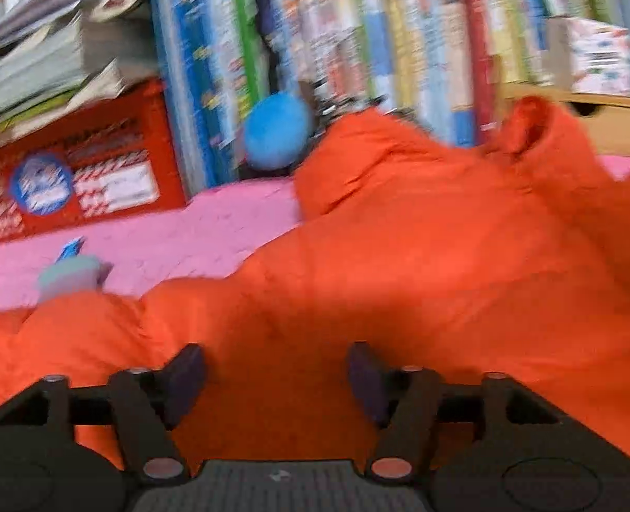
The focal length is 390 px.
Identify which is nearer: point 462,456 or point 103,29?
point 462,456

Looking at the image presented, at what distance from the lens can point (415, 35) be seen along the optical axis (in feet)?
1.231

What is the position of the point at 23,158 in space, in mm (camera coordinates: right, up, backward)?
(-335, 116, -352)

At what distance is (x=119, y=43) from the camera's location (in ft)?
1.018

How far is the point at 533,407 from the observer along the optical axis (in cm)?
7.8

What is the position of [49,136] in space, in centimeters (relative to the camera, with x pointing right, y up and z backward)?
(-28.7, 13.3, -34.1)

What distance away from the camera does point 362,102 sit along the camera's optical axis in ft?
1.330

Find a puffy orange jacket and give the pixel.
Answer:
(410, 277)

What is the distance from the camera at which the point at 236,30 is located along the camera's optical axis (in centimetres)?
33.7

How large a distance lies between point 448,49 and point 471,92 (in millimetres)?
54

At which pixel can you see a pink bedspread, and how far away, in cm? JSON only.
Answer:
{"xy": [186, 240], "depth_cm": 32.5}

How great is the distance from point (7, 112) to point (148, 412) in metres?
0.383

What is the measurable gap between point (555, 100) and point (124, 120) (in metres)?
0.480

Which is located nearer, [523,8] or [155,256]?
[155,256]

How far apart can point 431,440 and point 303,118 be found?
33.6 cm

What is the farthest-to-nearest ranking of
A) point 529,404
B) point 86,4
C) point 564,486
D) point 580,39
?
point 580,39
point 86,4
point 529,404
point 564,486

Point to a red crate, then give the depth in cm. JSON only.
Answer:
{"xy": [72, 178], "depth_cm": 37.2}

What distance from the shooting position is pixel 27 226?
1.292 ft

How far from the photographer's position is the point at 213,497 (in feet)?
0.169

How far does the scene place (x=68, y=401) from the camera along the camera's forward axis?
0.073m
